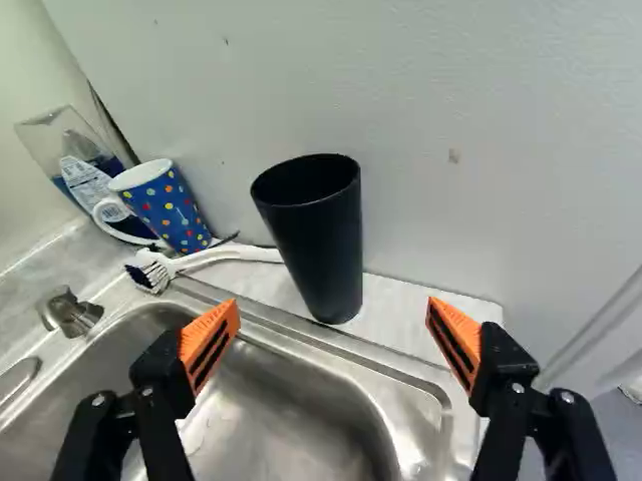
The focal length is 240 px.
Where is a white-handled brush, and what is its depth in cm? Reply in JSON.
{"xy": [223, 254], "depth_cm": 37.9}
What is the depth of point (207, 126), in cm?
28.8
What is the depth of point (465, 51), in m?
0.150
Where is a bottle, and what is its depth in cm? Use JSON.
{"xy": [87, 185], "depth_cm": 34.0}
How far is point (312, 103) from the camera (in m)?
0.212
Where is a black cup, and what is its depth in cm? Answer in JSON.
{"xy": [322, 242], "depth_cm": 18.8}
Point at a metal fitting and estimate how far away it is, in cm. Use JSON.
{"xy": [70, 310], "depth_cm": 31.6}
